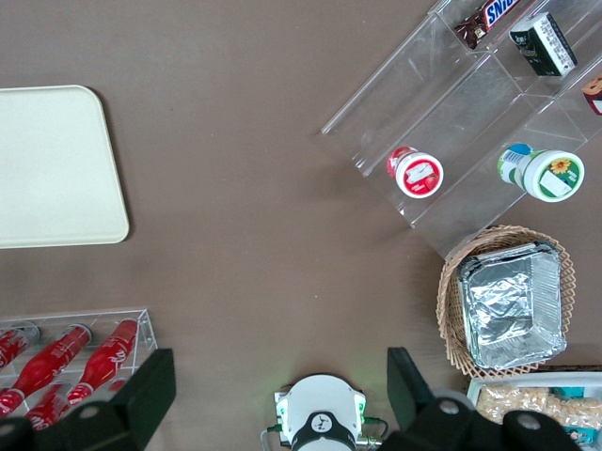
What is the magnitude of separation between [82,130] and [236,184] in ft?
0.80

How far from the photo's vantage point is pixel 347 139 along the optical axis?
1.943ft

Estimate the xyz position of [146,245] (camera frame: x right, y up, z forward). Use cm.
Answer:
(-27.9, -4.0, 65.1)

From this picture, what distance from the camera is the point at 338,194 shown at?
2.035 feet

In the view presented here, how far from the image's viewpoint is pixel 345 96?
0.57m

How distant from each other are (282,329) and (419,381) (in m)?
0.62

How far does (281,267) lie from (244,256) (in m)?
0.07

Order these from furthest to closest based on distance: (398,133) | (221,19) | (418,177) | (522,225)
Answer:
1. (522,225)
2. (398,133)
3. (221,19)
4. (418,177)

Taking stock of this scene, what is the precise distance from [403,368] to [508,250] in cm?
53.9

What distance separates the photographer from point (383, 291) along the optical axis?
0.69 m

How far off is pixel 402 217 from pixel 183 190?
36.9cm

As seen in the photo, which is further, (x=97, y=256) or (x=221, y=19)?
(x=97, y=256)

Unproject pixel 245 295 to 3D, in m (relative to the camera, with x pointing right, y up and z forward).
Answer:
(-0.113, -0.134, 0.685)

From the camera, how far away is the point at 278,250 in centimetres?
65.5

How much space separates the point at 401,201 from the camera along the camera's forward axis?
2.011 ft

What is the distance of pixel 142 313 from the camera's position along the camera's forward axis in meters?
0.69

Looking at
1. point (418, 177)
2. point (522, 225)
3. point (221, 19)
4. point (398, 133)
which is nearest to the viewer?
point (418, 177)

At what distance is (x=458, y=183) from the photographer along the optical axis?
1.956 ft

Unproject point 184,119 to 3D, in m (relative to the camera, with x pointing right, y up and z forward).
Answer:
(-0.188, 0.159, 0.577)

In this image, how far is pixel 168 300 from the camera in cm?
68.9

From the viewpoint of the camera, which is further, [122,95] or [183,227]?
[183,227]

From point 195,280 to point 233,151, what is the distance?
0.811 ft
